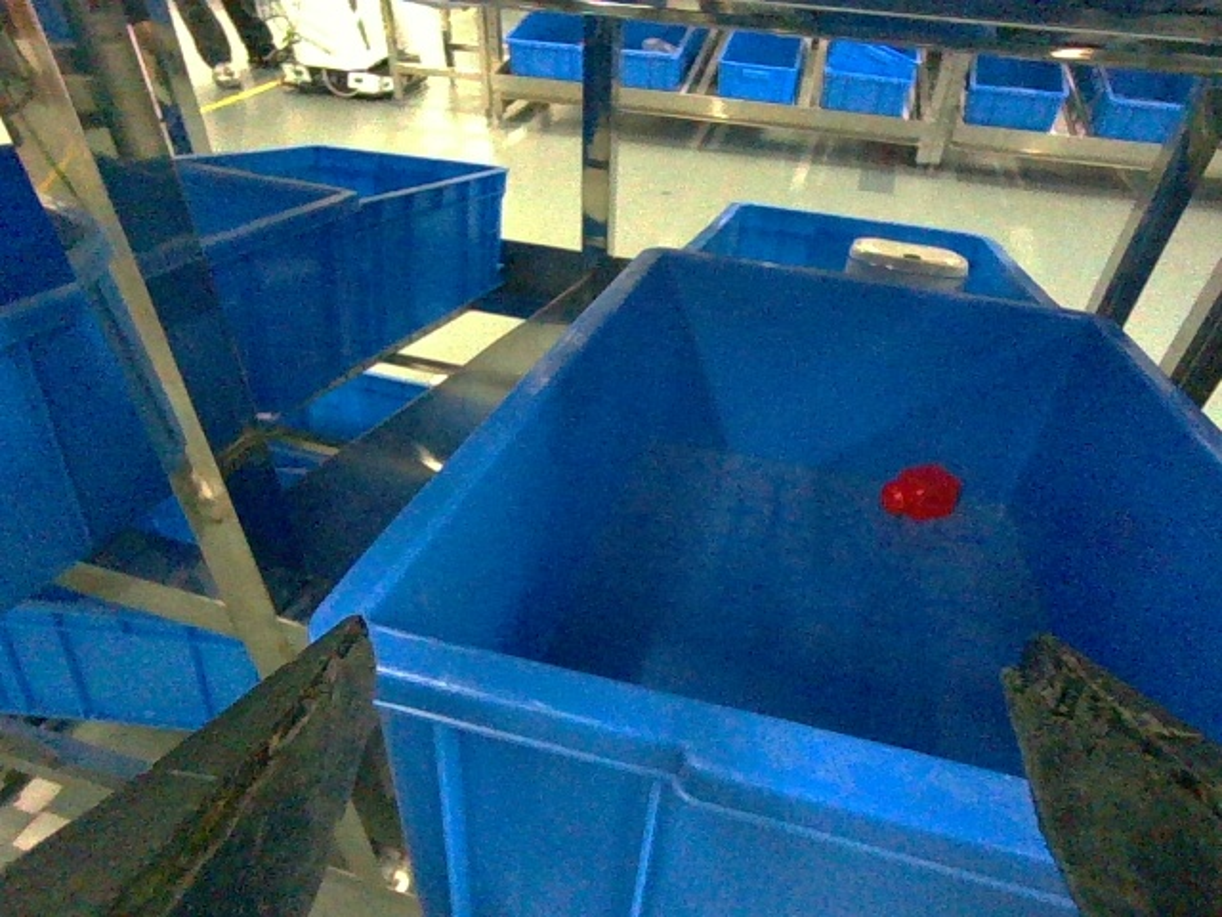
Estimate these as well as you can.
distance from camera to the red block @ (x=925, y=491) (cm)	61
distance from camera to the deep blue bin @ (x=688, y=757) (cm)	19
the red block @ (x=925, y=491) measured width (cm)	6
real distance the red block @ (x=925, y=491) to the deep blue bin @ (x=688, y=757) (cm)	48
